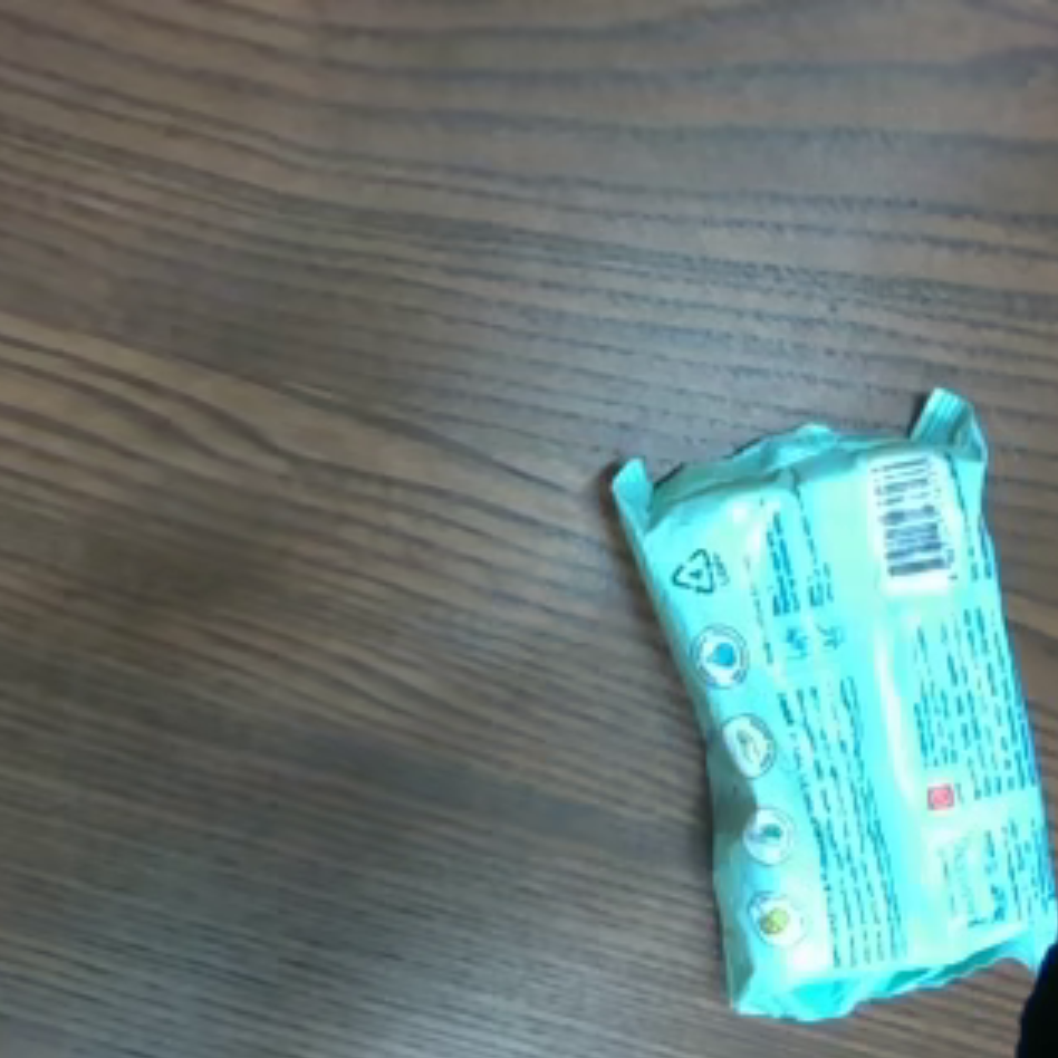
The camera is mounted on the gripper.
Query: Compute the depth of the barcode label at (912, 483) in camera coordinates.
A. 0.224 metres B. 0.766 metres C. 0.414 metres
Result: A. 0.224 metres
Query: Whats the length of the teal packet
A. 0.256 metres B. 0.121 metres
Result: B. 0.121 metres
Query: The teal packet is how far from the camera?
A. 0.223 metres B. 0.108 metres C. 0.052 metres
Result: A. 0.223 metres
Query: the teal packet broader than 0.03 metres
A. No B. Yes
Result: B. Yes
